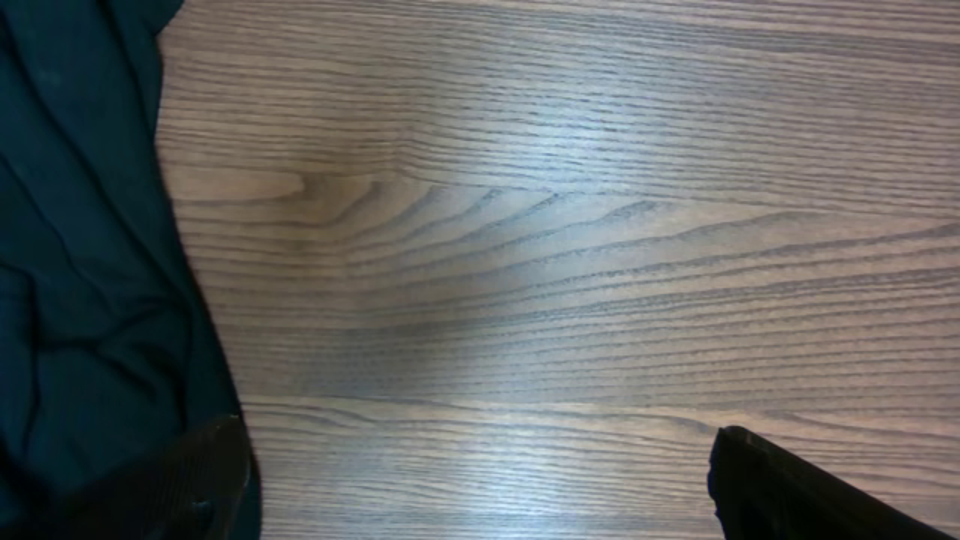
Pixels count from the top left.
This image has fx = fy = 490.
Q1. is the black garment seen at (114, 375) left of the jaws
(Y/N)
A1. Y

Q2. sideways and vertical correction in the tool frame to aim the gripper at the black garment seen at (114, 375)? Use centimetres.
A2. 19.2cm to the left and 8.8cm down

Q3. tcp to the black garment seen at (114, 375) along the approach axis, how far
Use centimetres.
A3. 13.2cm

